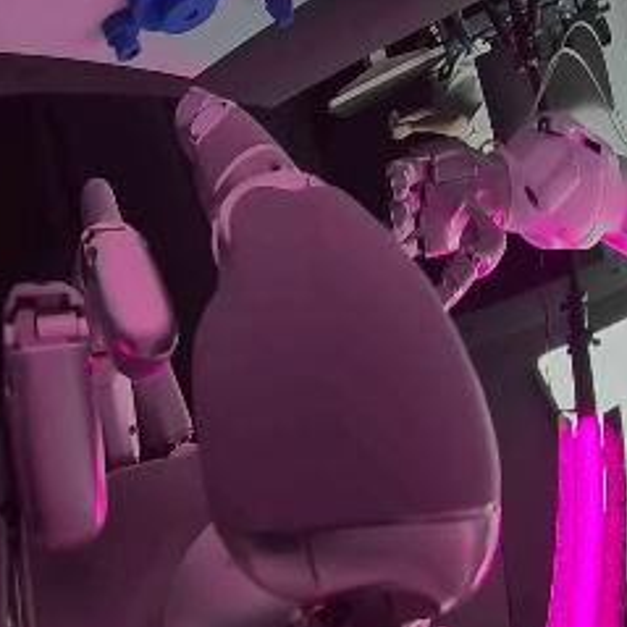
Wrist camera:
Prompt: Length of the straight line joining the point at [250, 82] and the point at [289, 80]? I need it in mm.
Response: 116 mm

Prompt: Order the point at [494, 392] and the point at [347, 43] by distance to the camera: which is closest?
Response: the point at [347, 43]

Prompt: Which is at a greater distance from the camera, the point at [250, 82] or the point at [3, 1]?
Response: the point at [250, 82]

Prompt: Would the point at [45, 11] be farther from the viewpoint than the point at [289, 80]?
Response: nope

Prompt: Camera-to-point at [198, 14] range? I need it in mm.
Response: 161 mm

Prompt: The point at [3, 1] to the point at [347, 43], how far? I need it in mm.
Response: 482 mm

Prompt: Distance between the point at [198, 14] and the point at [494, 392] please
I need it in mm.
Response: 2551 mm

